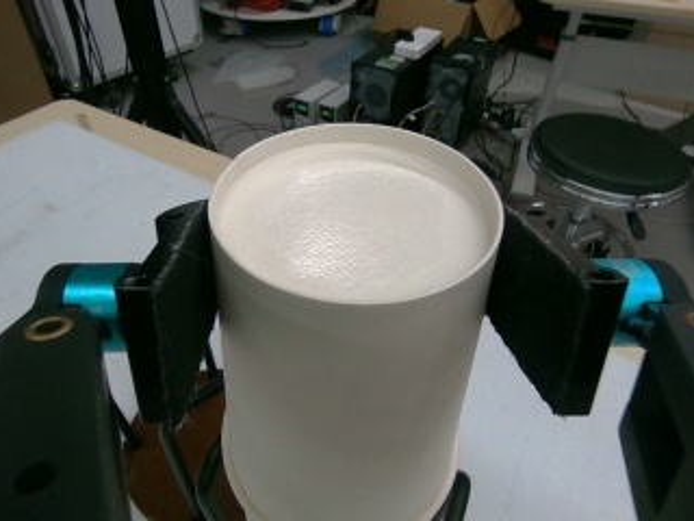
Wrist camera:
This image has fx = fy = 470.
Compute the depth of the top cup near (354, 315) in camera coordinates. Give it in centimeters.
Roughly 7.9 cm.
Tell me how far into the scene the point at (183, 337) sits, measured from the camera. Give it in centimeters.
I'd say 8.3 cm.
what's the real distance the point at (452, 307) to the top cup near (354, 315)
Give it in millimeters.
roughly 19 mm
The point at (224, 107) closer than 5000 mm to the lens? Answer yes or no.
yes
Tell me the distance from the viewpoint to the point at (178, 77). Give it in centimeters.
Approximately 233.1 cm.
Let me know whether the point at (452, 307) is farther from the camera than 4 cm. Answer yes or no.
yes
